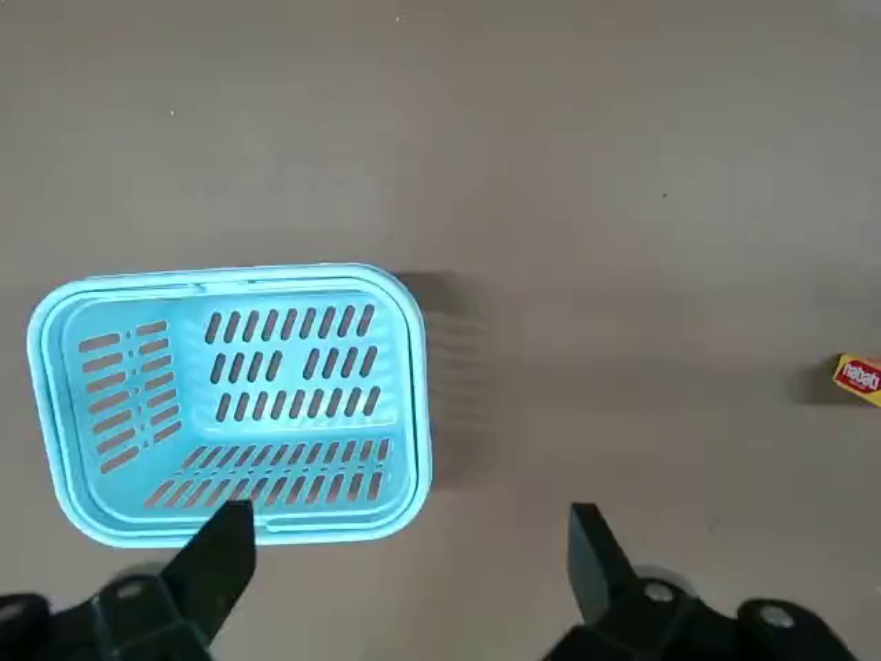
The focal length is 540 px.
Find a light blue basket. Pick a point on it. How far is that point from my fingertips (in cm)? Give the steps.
Where the fingertips would meet: at (414, 511), depth ≈ 15.6 cm
Light blue basket: at (234, 391), depth ≈ 61.9 cm
Ahead = object depth - fingertip depth = 61.9 - 15.6 = 46.3 cm
Right of the fingertips ≈ -23.4 cm
Down from the fingertips ≈ 1.2 cm
Total distance = √(ahead² + right² + down²) = √(46.3² + (-23.4)² + 1.2²) = 51.9 cm
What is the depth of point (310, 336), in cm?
60.5
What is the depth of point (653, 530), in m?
0.645
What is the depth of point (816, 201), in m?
0.574
